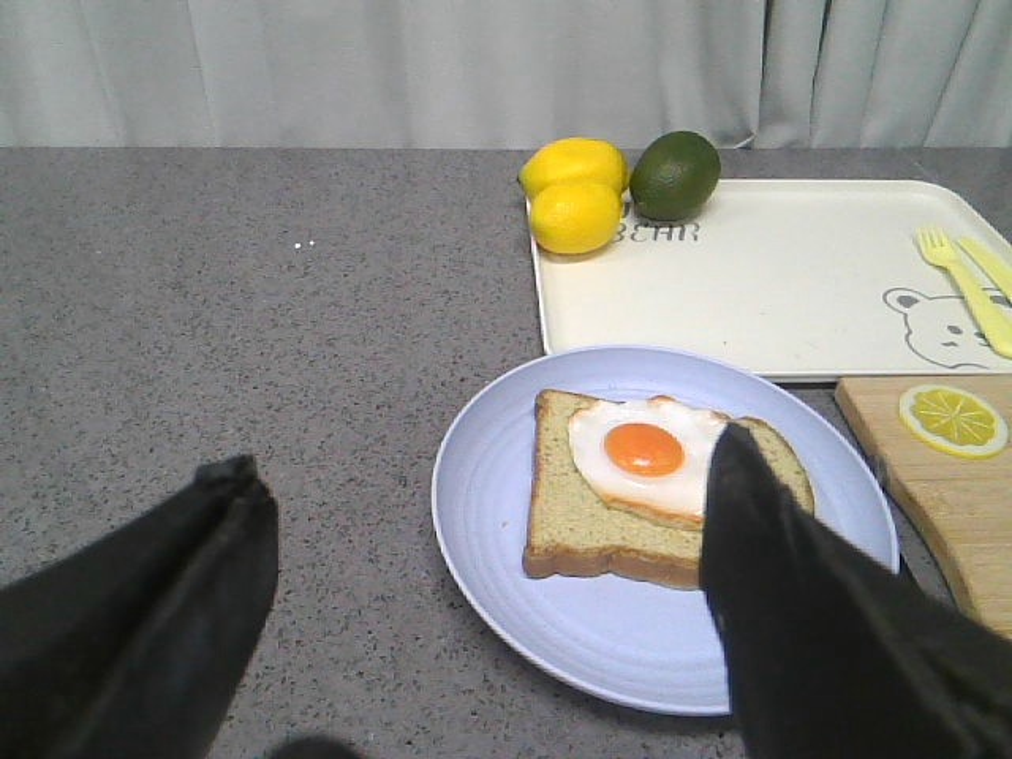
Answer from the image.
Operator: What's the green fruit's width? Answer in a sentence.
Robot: A grasp on the green fruit requires a jaw opening of about 6.4 cm.
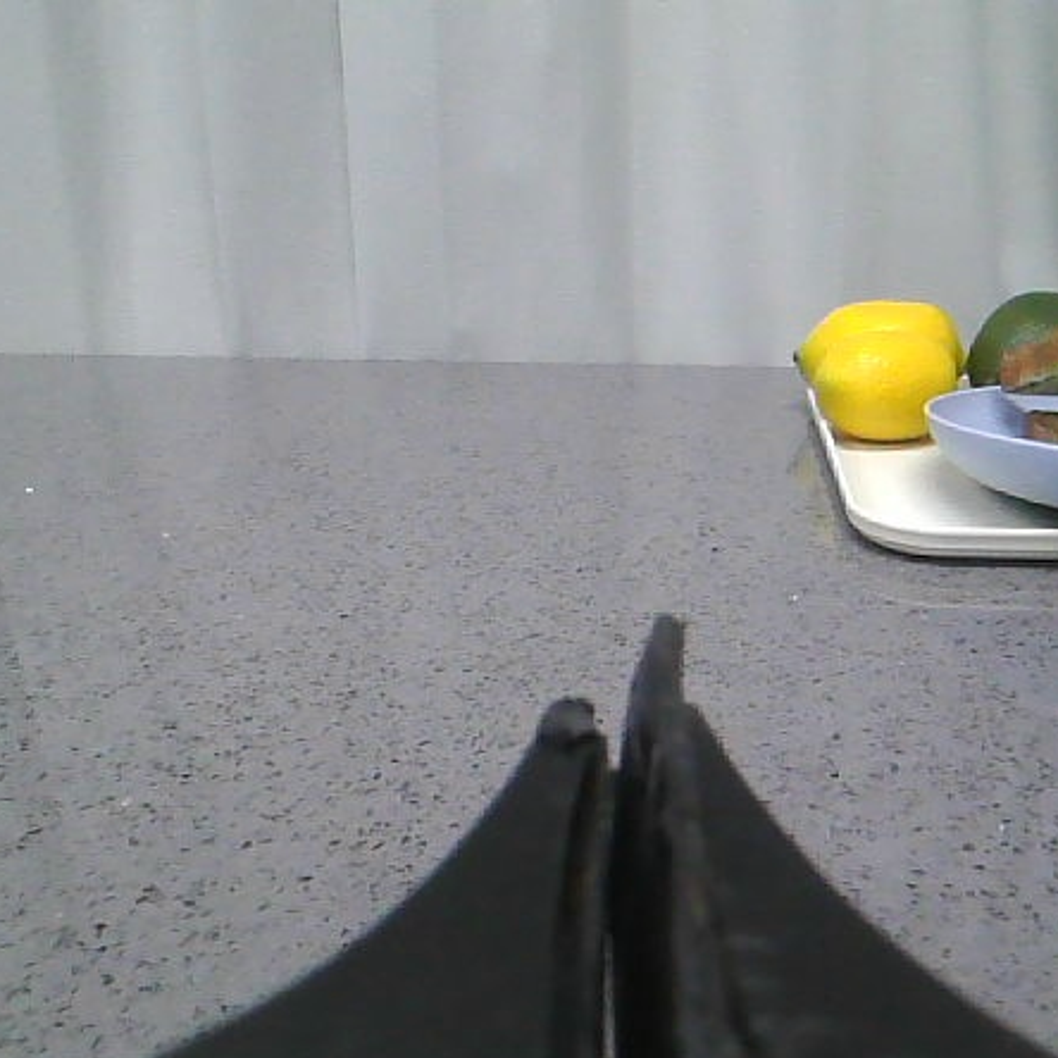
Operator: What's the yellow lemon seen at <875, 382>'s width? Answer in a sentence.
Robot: A grasp on the yellow lemon seen at <875, 382> requires a jaw opening of about 7.0 cm.
